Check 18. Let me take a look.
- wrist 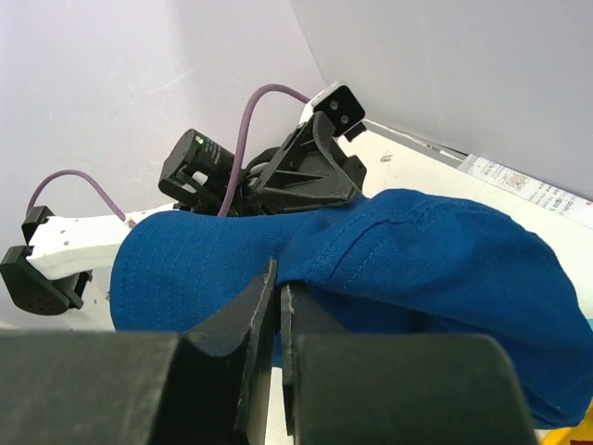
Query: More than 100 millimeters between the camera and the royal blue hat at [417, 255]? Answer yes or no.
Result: Yes.
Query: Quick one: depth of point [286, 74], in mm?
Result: 950
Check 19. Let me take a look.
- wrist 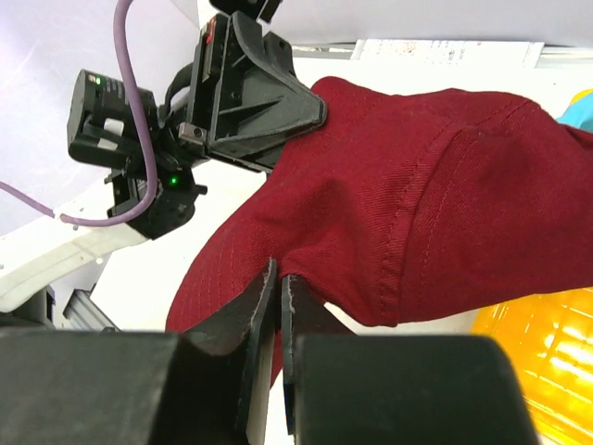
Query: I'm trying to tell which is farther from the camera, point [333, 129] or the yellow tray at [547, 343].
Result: yellow tray at [547, 343]
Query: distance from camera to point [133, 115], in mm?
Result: 281
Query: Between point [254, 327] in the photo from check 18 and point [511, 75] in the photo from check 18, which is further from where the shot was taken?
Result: point [511, 75] in the photo from check 18
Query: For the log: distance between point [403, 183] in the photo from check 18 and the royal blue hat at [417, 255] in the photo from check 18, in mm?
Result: 691
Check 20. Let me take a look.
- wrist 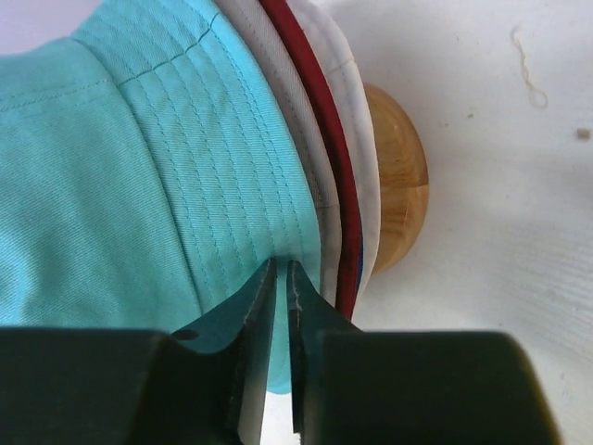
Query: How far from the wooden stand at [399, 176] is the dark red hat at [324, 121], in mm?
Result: 103
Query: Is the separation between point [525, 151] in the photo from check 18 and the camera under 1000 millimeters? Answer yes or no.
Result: Yes.
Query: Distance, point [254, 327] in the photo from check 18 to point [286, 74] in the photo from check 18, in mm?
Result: 969
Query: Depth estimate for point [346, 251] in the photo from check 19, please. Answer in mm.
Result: 145
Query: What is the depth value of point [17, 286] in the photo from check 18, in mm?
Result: 434
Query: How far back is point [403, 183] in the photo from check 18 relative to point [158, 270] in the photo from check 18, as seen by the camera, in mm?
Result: 627
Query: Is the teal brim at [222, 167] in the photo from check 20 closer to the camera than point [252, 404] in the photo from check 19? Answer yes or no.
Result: No.
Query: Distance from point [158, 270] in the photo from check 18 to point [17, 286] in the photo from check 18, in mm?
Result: 391
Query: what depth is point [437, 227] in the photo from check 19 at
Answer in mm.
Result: 135
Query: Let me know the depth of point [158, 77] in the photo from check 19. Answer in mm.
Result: 906
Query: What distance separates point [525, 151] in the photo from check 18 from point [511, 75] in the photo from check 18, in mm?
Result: 154
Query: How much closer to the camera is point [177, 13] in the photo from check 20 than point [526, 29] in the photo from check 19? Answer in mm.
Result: 403
